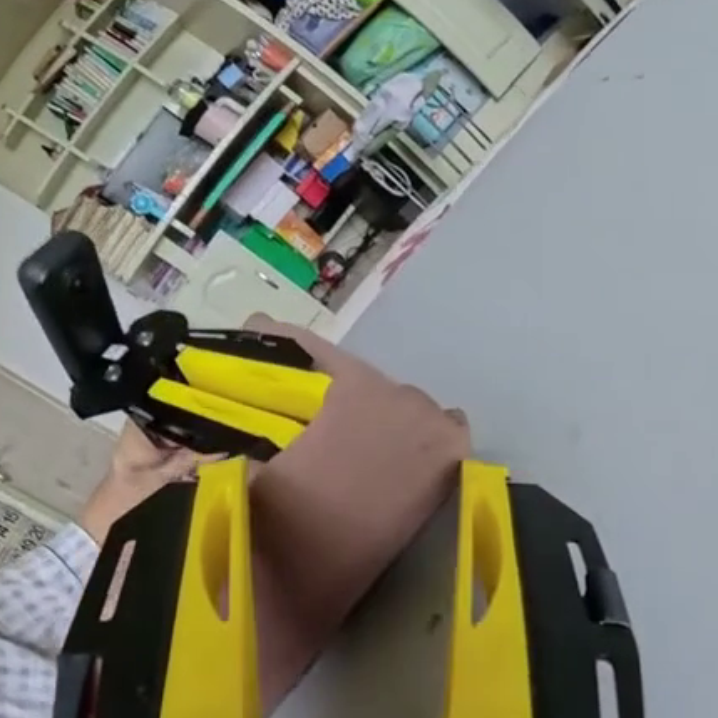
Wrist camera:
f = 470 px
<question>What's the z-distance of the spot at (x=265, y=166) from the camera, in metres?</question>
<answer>Close to 2.203 metres.</answer>
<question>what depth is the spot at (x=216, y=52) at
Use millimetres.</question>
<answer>2190 millimetres from the camera.</answer>
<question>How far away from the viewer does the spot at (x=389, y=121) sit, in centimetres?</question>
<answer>Somewhere near 123.6 centimetres.</answer>
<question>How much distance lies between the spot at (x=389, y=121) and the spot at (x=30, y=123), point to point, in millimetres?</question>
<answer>approx 1972 millimetres</answer>
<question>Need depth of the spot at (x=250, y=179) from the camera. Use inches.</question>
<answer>It's 85.9 inches away.</answer>
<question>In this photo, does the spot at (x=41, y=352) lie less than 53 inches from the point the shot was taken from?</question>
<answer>no</answer>
